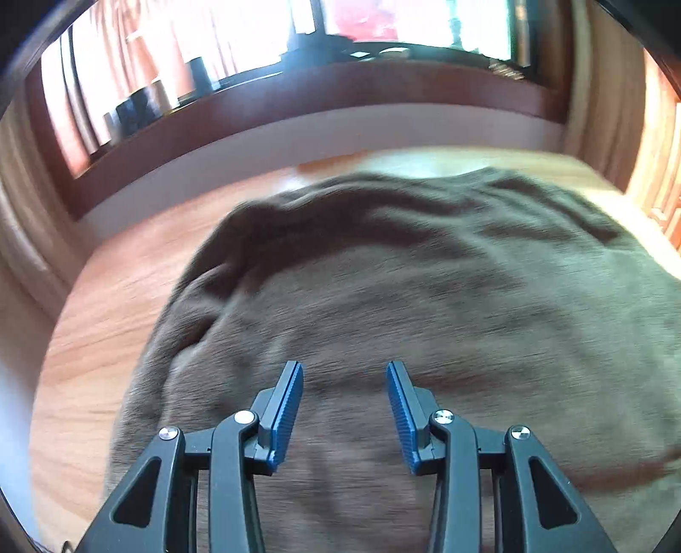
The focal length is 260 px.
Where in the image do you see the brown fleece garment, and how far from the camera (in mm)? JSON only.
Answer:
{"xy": [426, 298], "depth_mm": 198}

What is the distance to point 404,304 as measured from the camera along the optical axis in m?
0.197

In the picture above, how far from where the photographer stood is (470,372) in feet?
0.508

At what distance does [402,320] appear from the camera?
18.8 centimetres

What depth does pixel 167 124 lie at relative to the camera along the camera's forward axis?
15.71 inches

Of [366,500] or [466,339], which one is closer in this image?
[366,500]

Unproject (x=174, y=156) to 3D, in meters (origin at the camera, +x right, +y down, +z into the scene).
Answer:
(-0.393, -0.322, 0.457)

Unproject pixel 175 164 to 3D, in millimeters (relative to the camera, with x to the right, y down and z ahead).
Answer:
(-395, -307, 472)

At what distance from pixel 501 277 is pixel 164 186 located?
70.3cm

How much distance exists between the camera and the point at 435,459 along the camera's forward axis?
0.207ft

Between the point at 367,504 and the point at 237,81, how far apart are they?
2.264ft

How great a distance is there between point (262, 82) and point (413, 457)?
2.037 feet

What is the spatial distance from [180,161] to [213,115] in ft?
0.448

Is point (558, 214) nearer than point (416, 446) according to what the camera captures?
No

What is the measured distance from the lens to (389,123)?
508 mm

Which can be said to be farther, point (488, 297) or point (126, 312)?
point (126, 312)

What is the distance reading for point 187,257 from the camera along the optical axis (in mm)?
311

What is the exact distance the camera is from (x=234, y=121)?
1.458 ft
